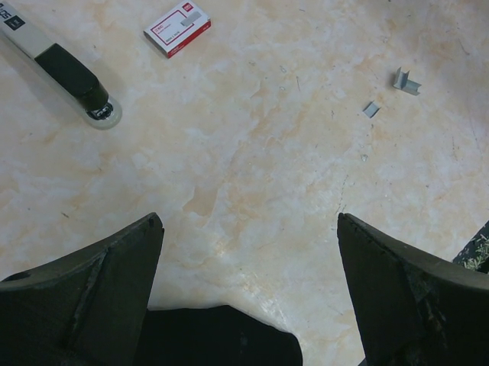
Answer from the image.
Determine whether the red-and-white box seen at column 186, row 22 is within 20 cm of the end-effector fingertips. True or false? Answer: False
